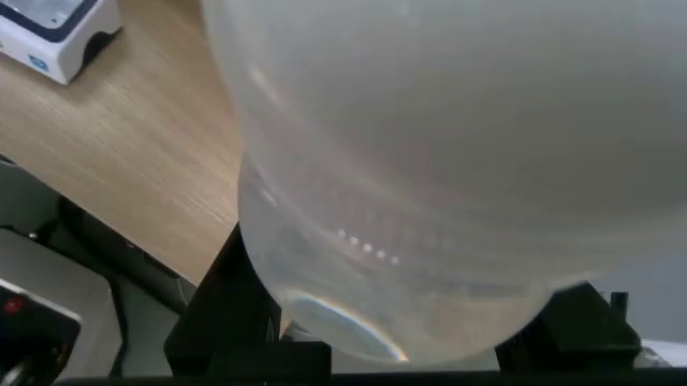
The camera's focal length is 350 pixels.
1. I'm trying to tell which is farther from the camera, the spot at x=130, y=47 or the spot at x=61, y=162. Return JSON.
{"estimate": "spot at x=130, y=47"}
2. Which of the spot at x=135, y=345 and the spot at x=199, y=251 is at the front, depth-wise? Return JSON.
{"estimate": "spot at x=199, y=251"}
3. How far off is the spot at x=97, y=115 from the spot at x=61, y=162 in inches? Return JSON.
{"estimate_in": 2.7}
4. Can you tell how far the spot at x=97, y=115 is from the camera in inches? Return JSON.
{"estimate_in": 16.6}
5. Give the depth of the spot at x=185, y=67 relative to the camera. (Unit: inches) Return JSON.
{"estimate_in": 19.0}
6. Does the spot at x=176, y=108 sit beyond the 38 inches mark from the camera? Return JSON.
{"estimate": false}
